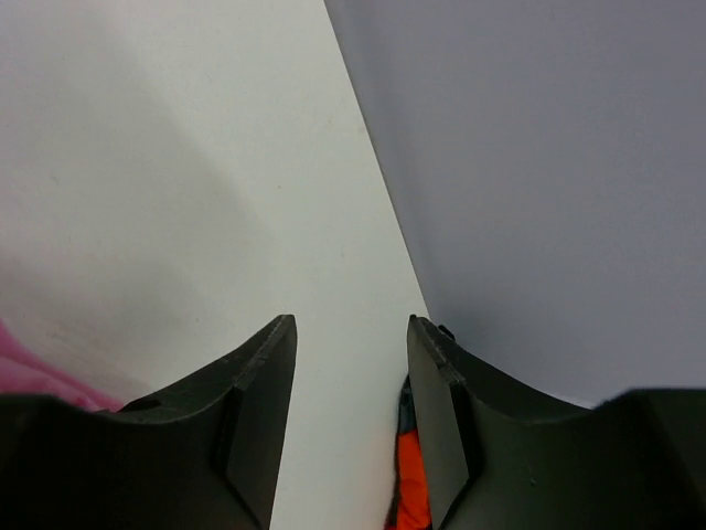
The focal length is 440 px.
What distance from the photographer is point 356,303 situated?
1.260 feet

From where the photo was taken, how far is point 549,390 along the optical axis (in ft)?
2.33

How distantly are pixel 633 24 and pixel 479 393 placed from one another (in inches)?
10.75

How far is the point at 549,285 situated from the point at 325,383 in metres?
0.28

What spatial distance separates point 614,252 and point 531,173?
0.12 metres

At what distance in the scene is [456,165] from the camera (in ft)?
1.27

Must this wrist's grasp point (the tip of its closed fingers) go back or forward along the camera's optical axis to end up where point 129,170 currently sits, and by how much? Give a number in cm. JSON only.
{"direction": "forward", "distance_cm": 2.8}

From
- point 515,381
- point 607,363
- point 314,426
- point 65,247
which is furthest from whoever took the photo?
point 607,363

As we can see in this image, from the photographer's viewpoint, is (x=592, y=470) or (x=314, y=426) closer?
(x=592, y=470)

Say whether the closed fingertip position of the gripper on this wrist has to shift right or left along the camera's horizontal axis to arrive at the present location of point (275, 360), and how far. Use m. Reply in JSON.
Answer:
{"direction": "left", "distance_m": 0.020}

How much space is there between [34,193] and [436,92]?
0.28 metres

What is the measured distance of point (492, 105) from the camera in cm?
32.4

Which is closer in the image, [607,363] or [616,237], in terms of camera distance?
[616,237]

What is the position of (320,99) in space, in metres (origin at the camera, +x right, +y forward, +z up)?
(-0.019, 0.292, 0.110)

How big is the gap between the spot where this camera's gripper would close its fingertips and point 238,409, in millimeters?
71

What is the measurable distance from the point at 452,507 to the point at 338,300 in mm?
274

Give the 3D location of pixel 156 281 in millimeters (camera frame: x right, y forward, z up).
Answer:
(-87, 196, -8)

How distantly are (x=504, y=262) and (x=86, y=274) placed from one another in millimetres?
410

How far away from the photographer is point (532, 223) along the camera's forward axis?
41.0cm

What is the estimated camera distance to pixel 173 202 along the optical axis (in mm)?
199

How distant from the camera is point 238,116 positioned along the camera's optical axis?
22.8cm

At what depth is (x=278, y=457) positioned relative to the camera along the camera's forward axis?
0.12 meters

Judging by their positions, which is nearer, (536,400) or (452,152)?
(536,400)

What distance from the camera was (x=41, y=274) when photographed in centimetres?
15.3

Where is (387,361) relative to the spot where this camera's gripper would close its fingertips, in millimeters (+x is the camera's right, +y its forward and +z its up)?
(42, 323, -86)

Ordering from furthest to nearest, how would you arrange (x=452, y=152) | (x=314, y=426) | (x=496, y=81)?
1. (x=452, y=152)
2. (x=314, y=426)
3. (x=496, y=81)

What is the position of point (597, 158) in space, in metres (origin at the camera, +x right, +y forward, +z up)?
(0.188, 0.326, 0.079)
